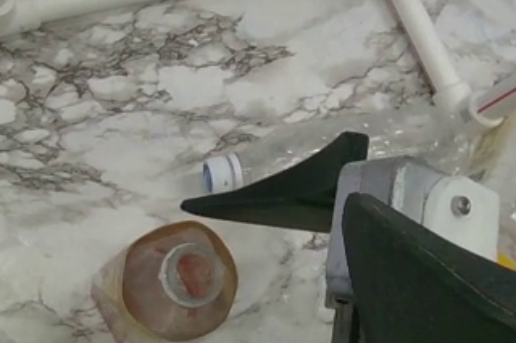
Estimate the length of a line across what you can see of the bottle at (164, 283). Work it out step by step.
Real size: about 5.7 cm
Opposite edges: (140, 237), (194, 337)
Size in pixels = sqrt((194 - 140)^2 + (337 - 237)^2) = 114 px
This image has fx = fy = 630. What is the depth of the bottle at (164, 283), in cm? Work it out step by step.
Distance from the camera = focal length * real size / size in pixels = 630 * 5.7 / 114 = 31.5 cm
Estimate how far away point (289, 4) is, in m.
0.585
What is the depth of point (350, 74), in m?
0.572
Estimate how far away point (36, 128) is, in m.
0.495
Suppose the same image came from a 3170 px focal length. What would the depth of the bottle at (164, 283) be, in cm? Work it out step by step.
Distance from the camera = focal length * real size / size in pixels = 3170 * 5.7 / 114 = 158.5 cm
